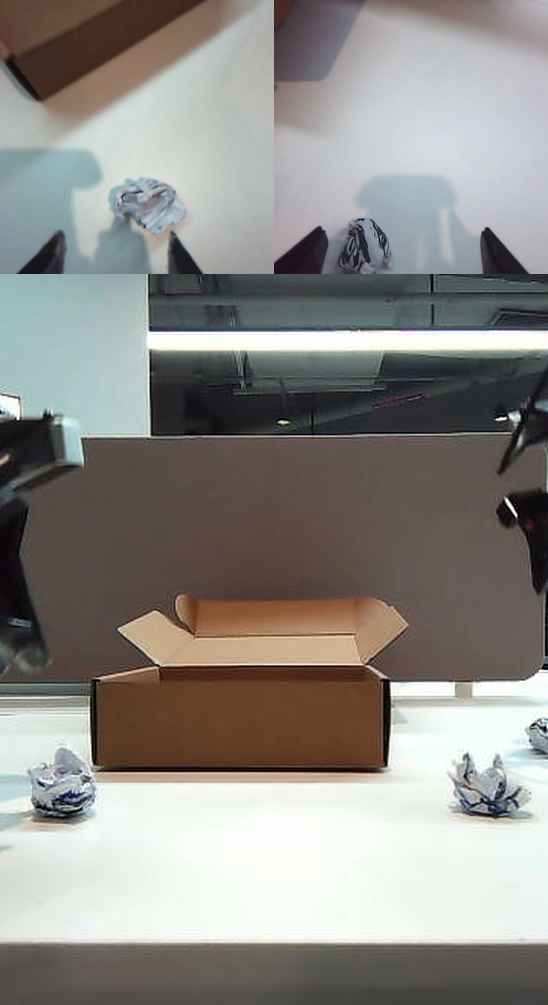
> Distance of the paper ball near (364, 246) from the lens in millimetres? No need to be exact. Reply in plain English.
It's 196 mm away.
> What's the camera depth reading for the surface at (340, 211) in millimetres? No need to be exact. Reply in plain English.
229 mm.
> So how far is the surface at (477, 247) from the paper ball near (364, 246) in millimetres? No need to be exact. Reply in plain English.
Roughly 100 mm in a straight line.
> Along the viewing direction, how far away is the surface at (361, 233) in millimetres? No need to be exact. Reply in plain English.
199 mm, roughly.
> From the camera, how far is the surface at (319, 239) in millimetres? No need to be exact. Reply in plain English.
The camera is 91 mm from the surface at (319, 239).
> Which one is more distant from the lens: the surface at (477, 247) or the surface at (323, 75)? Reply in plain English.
Farther: the surface at (323, 75)
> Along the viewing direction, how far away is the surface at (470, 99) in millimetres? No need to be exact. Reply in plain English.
It's 297 mm away.
